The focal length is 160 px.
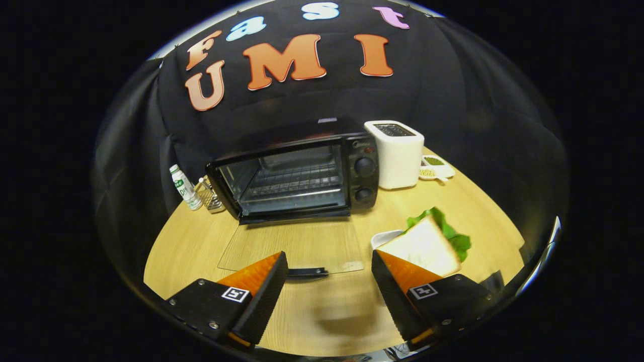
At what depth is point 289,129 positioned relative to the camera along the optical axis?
0.363 metres

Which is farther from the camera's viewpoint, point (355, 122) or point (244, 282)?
point (355, 122)

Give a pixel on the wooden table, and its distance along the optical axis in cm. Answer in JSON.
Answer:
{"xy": [453, 201], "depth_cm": 35.6}

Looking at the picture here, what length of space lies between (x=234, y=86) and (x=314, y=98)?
40.3cm

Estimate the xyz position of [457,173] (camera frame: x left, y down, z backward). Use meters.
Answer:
(-0.490, -0.061, -0.474)

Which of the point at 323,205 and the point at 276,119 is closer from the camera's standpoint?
the point at 323,205

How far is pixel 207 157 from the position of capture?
78.8 cm

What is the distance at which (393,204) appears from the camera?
0.386 meters

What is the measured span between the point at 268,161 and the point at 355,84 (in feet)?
1.701

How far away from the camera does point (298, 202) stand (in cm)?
37.3

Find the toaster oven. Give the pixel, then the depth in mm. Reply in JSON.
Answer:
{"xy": [297, 171], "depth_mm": 489}

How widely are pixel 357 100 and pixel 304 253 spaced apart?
68.6 centimetres

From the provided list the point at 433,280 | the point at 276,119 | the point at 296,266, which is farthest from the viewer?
the point at 276,119

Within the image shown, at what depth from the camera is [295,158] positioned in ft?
1.706

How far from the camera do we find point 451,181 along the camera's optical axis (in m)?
0.437

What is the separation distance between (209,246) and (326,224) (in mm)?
309

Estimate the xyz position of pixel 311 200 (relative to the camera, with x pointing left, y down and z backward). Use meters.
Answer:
(0.034, 0.033, -0.375)

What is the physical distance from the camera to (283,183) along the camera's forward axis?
1.446 feet

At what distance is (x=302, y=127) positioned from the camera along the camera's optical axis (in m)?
0.350

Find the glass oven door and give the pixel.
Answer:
(294, 246)
